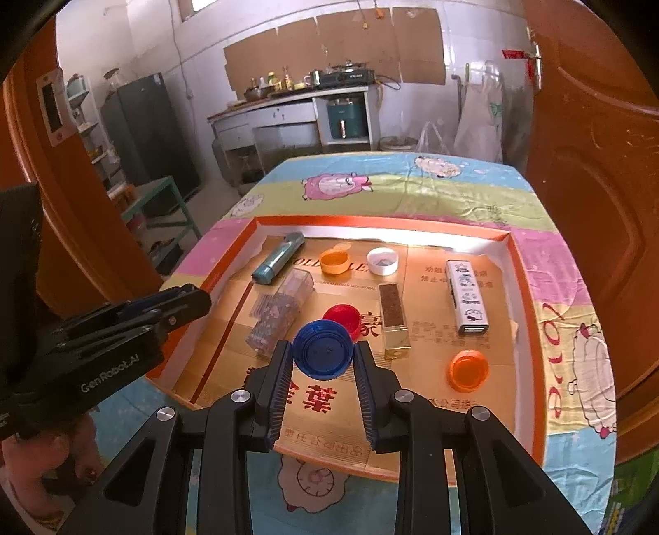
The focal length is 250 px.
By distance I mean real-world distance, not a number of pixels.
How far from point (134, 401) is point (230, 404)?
211mm

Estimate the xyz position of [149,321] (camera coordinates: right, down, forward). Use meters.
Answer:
(-0.093, 0.021, 0.110)

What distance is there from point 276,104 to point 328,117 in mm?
357

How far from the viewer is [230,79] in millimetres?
1634

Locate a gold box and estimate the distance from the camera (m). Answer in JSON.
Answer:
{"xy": [394, 315], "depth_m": 0.182}

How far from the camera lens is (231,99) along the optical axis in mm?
1795

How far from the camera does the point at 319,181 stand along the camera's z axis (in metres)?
0.428

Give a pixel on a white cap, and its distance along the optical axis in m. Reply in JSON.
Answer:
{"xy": [382, 260], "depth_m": 0.241}

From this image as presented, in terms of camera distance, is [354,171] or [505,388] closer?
[505,388]

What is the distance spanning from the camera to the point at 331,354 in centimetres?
12.2

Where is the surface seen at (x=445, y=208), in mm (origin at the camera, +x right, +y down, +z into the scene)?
(163, -100, 308)

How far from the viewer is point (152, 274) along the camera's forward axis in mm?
294

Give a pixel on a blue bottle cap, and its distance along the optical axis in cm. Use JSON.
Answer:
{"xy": [323, 350], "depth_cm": 12.3}

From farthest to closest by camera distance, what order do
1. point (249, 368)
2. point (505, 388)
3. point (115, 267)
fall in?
point (115, 267) → point (249, 368) → point (505, 388)

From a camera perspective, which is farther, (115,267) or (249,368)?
(115,267)

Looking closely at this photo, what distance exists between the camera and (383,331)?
176 mm

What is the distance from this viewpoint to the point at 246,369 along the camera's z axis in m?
0.195

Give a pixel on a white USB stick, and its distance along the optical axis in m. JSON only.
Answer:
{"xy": [466, 296], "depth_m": 0.188}

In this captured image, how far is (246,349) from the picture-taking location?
20.7cm

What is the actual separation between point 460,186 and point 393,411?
0.389 meters

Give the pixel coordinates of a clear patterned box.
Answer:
(280, 315)

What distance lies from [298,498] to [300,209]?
0.351m
